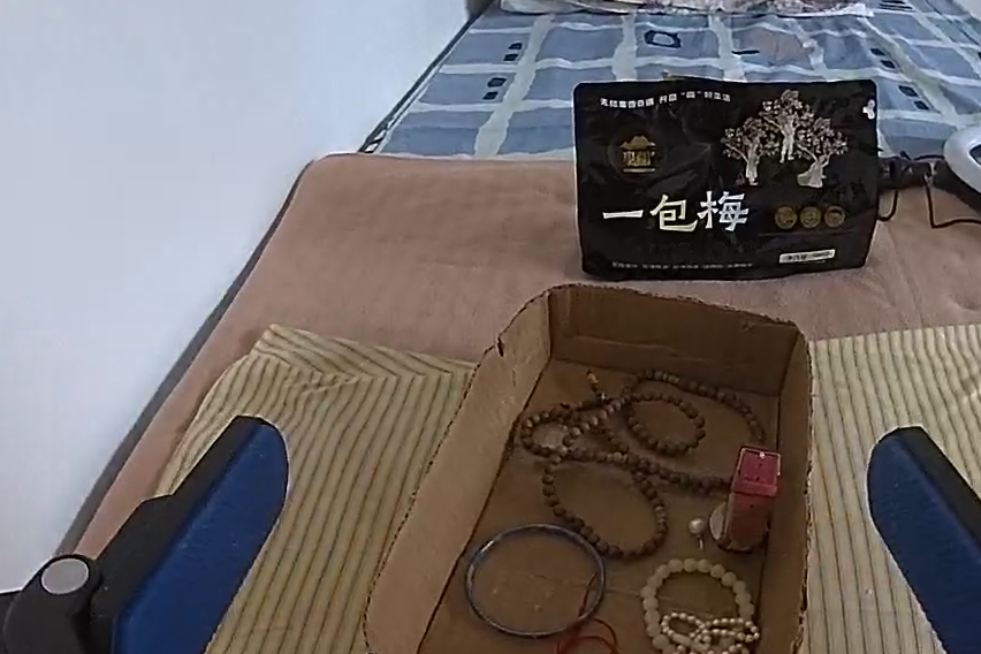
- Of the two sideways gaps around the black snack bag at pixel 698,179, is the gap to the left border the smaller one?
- No
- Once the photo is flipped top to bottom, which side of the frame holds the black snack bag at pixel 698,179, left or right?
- Right
